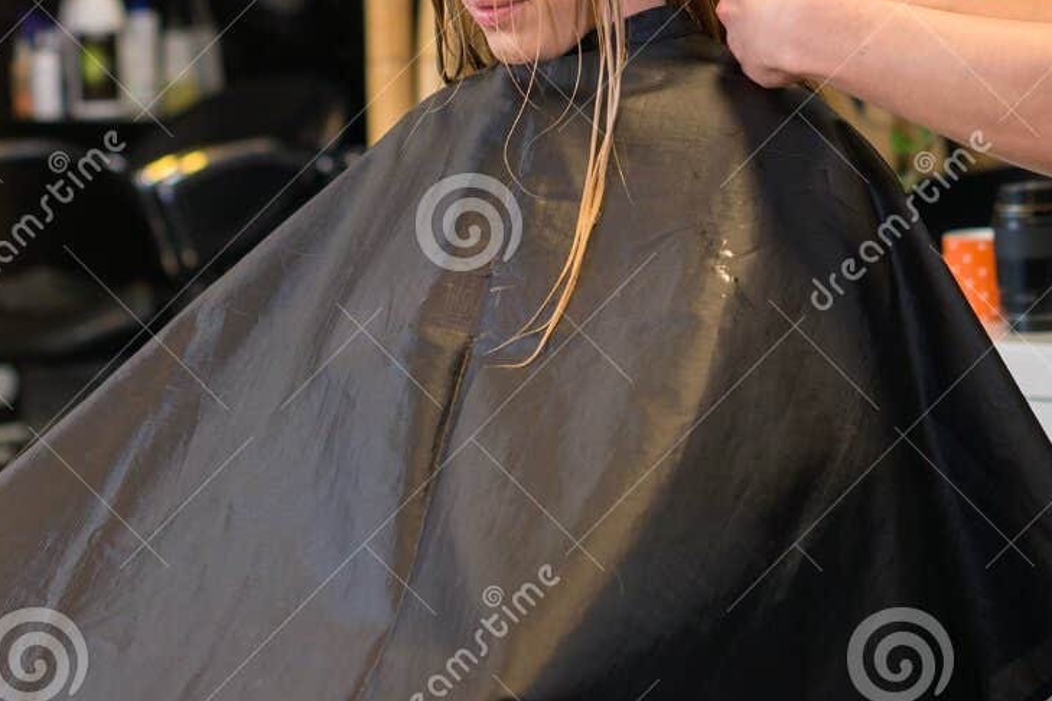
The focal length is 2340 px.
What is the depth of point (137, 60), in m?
4.520
